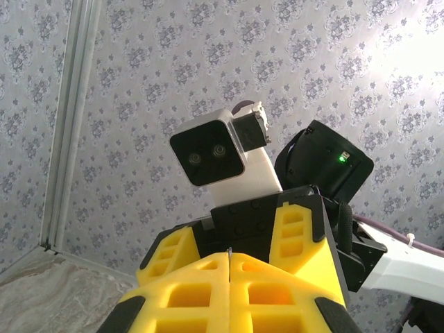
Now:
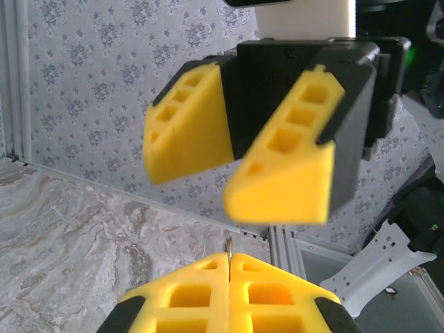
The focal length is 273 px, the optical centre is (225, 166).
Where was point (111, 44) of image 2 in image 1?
[143, 151]
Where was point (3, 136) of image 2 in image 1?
[41, 227]
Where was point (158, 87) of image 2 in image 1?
[180, 185]
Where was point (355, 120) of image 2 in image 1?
moved
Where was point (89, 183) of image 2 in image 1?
[111, 272]
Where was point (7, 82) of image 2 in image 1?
[54, 181]
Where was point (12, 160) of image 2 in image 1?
[44, 249]
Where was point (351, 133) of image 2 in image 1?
moved
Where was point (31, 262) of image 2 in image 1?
out of view
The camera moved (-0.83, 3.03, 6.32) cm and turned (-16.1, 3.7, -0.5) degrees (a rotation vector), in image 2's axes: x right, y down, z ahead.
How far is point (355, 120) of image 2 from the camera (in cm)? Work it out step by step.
Match in image 1: it moved, so can't triangulate
Depth ≈ 9.4 cm
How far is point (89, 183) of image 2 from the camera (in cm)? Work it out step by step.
Match in image 1: (111, 272)
Lens distortion: small
Without the rotation = (111, 272) rotated by (16.1, -3.7, 0.5) degrees = (97, 191)
Disparity in x = 97 - 89 = 8 px, too small to triangulate
Depth ≈ 73.6 cm
